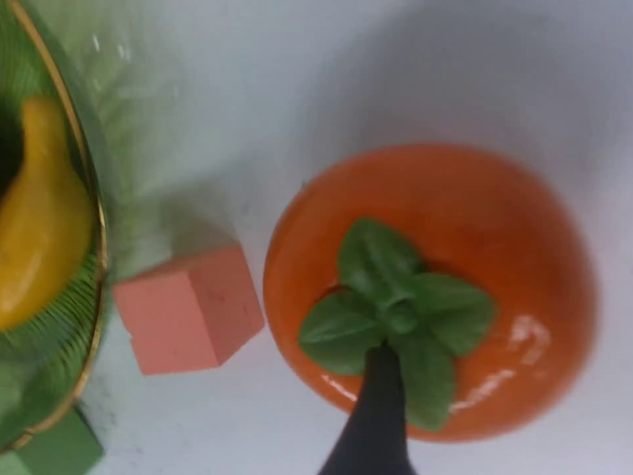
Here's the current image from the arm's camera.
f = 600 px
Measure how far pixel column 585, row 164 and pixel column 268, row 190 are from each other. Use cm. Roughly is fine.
About 10 centimeters.
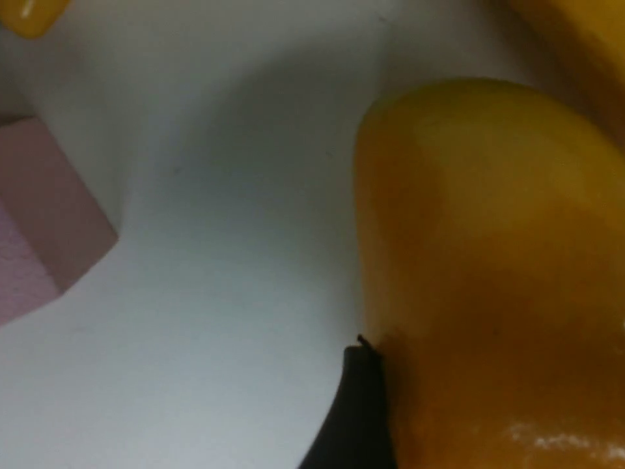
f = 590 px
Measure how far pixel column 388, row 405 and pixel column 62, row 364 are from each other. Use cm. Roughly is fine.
About 10 centimeters.
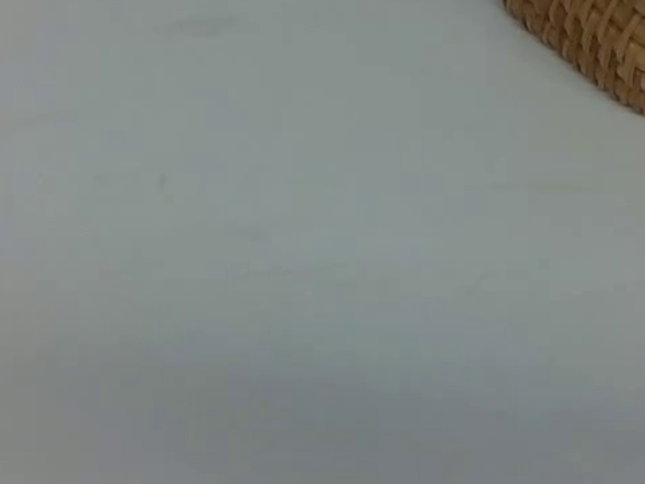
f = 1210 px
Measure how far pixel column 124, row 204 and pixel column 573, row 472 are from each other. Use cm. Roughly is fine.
About 11 centimeters.
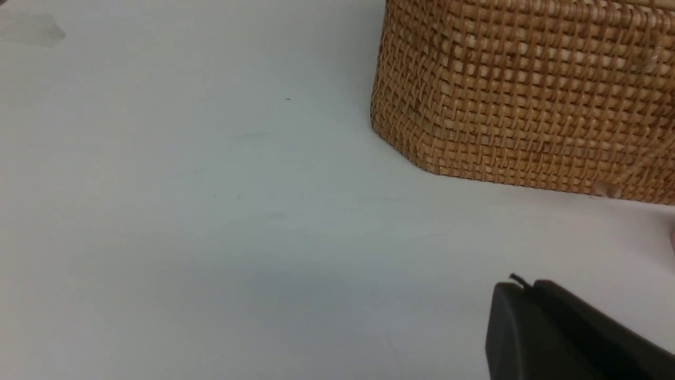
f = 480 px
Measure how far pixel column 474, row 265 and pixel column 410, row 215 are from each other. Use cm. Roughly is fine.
About 5 centimeters.
